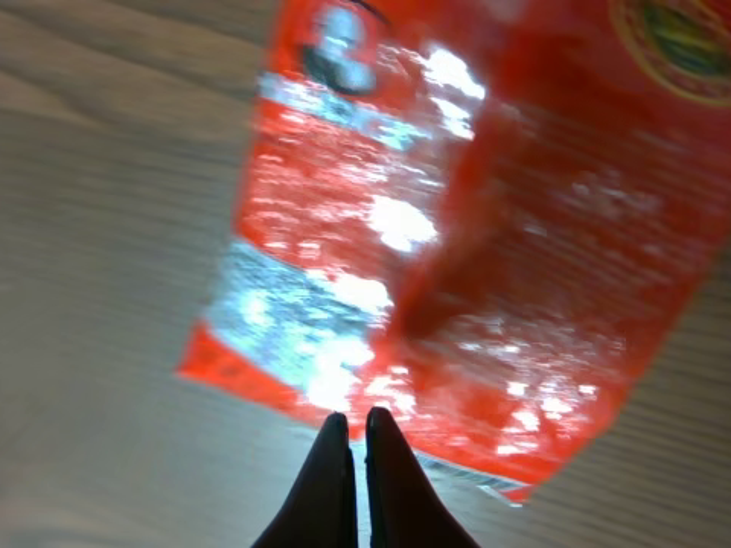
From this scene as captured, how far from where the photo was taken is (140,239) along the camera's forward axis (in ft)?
0.518

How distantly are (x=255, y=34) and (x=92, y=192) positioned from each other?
0.249 ft

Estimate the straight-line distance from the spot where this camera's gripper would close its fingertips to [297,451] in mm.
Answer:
84

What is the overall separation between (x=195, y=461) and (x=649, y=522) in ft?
0.504

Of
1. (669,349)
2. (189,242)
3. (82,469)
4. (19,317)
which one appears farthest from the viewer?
(82,469)

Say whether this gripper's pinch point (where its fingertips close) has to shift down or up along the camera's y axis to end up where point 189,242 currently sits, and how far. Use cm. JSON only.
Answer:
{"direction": "up", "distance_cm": 4.4}

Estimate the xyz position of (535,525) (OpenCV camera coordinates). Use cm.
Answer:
(5.4, 8.0, 15.8)

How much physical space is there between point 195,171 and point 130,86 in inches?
1.21

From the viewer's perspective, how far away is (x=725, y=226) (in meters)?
0.117

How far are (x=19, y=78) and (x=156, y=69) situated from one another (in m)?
0.050

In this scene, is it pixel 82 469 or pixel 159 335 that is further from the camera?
pixel 82 469

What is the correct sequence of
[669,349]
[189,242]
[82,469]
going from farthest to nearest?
1. [82,469]
2. [189,242]
3. [669,349]

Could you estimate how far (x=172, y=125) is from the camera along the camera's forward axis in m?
0.142

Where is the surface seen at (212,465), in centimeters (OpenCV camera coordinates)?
(-5.8, 7.2, 18.5)

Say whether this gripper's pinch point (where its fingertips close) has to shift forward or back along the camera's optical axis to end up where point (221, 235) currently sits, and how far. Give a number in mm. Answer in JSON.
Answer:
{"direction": "forward", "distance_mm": 55}

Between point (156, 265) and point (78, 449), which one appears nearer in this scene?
point (156, 265)

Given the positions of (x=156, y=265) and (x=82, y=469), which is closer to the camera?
(x=156, y=265)

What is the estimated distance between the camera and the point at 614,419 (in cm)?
14.0

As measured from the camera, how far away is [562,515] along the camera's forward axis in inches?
6.07

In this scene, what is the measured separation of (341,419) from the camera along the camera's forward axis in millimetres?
88

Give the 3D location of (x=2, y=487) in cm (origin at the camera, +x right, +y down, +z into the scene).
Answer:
(-17.1, 10.1, 22.5)

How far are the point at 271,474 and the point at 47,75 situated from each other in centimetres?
15.1

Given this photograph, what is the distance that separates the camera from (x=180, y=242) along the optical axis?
0.507 feet

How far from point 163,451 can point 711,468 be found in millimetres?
181

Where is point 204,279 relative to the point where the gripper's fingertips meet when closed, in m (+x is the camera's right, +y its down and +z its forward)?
(-0.048, -0.033, 0.062)

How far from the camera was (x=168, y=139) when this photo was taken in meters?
0.144

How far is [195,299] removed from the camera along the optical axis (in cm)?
16.1
